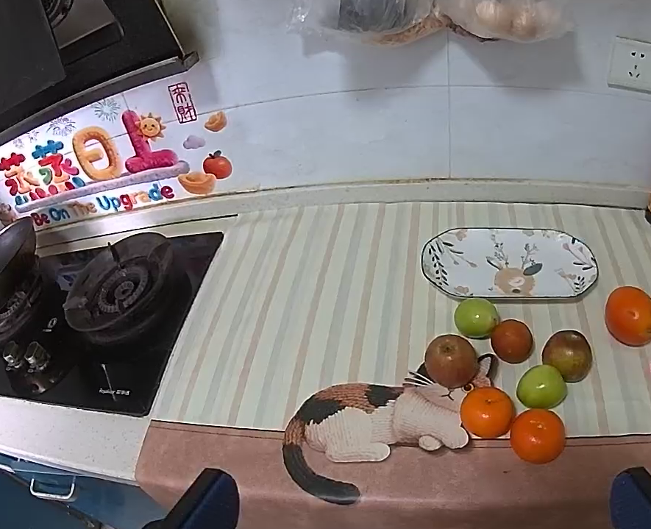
Range to the cloth at (x=302, y=309)? Tell me briefly.
Answer: The camera sees the cloth at (x=302, y=309) at a depth of 69.9 cm.
Work out how far the spot at (x=235, y=438) is from the camera's viewpoint. Tell me briefly.
Answer: The range from the camera to the spot at (x=235, y=438) is 55.7 cm.
Tell me by how much the spot at (x=317, y=268) is farther from the camera than the spot at (x=154, y=385). Tell me briefly.
Answer: Relative to the spot at (x=154, y=385), the spot at (x=317, y=268) is further back by 11.0 cm.
Let me know the depth of the spot at (x=217, y=37). Tell me briefly.
Answer: The distance from the camera to the spot at (x=217, y=37) is 68.5 cm.
Depth to the spot at (x=179, y=190), please. Tell me briefly.
Answer: From the lens, the spot at (x=179, y=190) is about 93.6 cm away.
